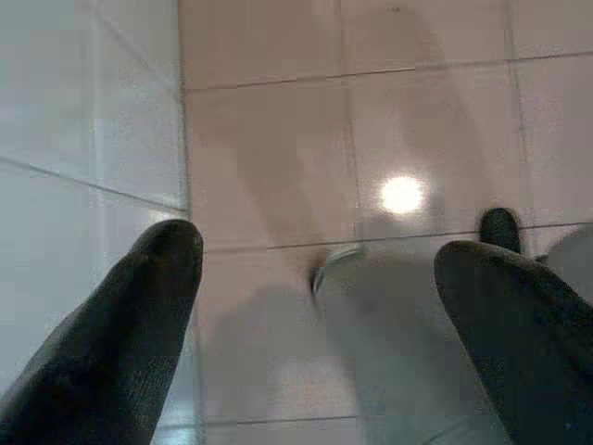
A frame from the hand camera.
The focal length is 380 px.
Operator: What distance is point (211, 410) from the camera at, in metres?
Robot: 0.632 m
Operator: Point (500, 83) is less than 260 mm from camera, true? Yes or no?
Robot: No
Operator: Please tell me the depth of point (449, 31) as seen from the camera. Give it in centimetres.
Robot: 61.5 cm
